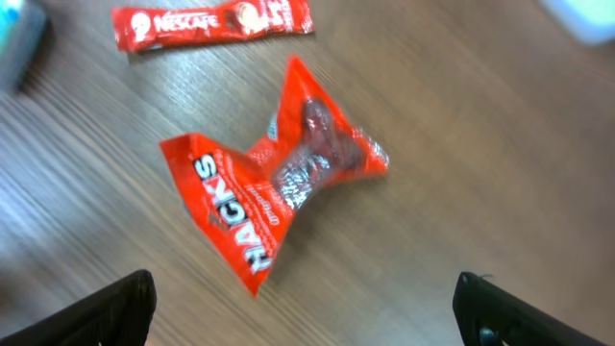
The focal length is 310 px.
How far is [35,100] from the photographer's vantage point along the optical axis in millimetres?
237

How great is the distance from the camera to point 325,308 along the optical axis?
25.7cm

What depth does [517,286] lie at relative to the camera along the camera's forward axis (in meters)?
0.282

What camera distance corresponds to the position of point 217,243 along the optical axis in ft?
0.674

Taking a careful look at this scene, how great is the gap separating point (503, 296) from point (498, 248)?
246 millimetres

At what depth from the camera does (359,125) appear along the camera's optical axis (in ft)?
0.886

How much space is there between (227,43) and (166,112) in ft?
0.249

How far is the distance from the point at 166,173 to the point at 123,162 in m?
0.034

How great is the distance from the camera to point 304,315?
0.255 meters

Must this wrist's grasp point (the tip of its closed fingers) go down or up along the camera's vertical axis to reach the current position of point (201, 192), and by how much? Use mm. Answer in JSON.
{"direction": "up", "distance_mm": 22}

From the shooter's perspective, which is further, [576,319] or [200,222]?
[576,319]

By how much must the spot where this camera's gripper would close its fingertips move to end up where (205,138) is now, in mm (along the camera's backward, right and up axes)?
(-106, -64, 56)

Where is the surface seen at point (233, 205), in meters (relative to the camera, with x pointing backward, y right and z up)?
(-0.202, -0.046, -0.021)

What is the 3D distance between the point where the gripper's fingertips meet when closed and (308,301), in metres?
0.176

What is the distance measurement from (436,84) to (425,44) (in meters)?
0.038

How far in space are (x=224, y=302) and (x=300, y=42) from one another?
8.82 inches

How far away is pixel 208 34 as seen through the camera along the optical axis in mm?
246

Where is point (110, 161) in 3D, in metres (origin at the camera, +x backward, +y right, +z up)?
(-0.242, -0.152, 0.008)

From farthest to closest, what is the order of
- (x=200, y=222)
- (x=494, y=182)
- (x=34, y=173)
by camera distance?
1. (x=494, y=182)
2. (x=34, y=173)
3. (x=200, y=222)

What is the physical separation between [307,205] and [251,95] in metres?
0.102

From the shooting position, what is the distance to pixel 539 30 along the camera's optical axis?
0.299 metres

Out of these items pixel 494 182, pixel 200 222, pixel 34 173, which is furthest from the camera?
pixel 494 182

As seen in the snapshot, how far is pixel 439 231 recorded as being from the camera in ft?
0.901

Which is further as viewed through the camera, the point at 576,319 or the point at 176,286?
the point at 576,319

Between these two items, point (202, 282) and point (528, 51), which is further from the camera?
point (528, 51)

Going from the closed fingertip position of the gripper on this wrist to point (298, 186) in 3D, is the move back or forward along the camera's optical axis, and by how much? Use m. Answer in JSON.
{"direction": "forward", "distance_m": 0.116}

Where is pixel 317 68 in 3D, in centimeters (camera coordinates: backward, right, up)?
(-26.8, 1.1, 8.9)
